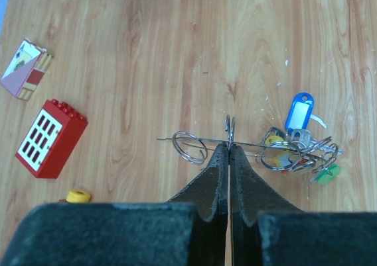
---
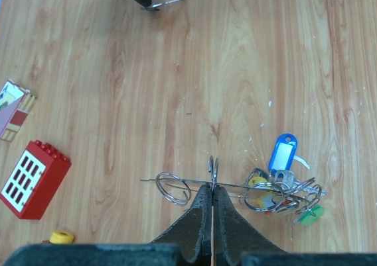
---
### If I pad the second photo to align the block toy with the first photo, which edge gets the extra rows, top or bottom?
Bottom

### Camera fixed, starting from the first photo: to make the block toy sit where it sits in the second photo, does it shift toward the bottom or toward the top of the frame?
Toward the bottom

